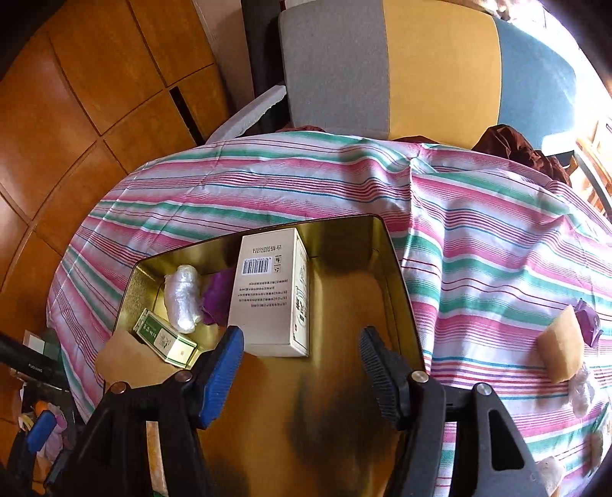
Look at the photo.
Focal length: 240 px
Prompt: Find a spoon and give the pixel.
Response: I don't see a spoon.

Prompt: Between the spot at pixel (149, 200) and the green pack near (165, 340), what's the distance, in centimeters?
Response: 35.9 centimetres

Prompt: what is distance of the spot at pixel (243, 146) to the camera
Measure in centimeters.
Response: 37.3 centimetres

Prompt: The spot at pixel (302, 179) — depth, in centimeters?
Response: 31.0 centimetres

Prompt: the white box or the spot at pixel (236, 169) nearer to camera
Response: the white box

